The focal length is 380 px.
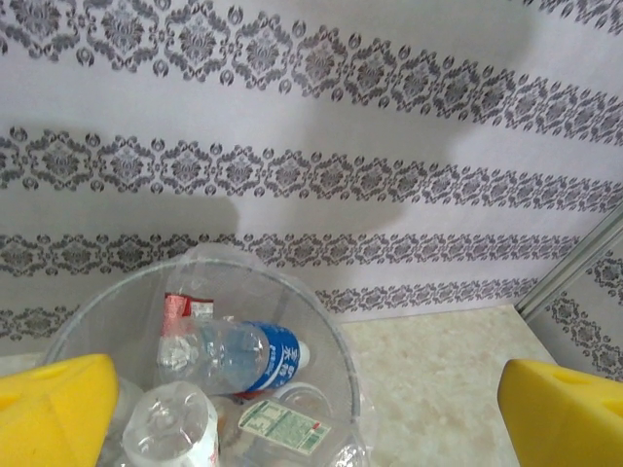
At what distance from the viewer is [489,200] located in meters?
0.62

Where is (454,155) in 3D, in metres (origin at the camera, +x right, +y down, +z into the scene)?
(0.205, -0.112, 0.526)

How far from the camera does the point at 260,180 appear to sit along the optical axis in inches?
18.26

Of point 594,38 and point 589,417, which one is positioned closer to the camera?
point 589,417

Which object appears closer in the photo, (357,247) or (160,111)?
(160,111)

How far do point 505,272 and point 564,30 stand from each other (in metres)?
0.51

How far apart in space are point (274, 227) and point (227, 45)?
0.24 m

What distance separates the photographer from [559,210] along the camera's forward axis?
70.0 cm

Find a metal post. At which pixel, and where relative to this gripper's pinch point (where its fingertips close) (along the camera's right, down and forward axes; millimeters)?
(574,268), offset (583, 34, 726)

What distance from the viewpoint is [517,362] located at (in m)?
0.09

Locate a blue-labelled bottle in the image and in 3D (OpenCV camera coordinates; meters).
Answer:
(248, 355), at (-0.050, 0.105, 0.337)

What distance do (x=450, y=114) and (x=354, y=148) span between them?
0.13m

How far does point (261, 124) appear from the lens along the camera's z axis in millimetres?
410

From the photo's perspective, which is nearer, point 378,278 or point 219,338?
point 219,338

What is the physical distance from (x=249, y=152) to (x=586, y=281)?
0.80 meters

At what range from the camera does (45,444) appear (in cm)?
7.1

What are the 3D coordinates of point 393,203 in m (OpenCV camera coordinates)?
(0.130, -0.048, 0.562)

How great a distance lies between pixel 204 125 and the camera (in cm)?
39.3

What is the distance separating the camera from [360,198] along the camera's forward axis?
1.756 feet
